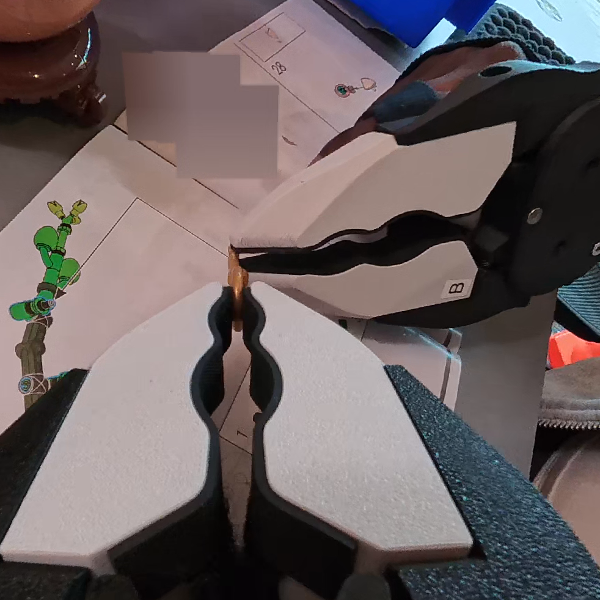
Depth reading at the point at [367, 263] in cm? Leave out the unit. 16.8
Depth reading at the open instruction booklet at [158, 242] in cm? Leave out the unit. 17.6
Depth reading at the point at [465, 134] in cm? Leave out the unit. 15.5
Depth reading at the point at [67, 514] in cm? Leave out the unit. 6.4
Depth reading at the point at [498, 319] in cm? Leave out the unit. 25.7
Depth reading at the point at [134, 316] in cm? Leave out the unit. 15.8
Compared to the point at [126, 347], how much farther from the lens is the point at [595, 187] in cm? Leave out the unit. 8.8
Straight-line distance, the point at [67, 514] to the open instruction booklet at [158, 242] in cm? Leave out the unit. 12.5
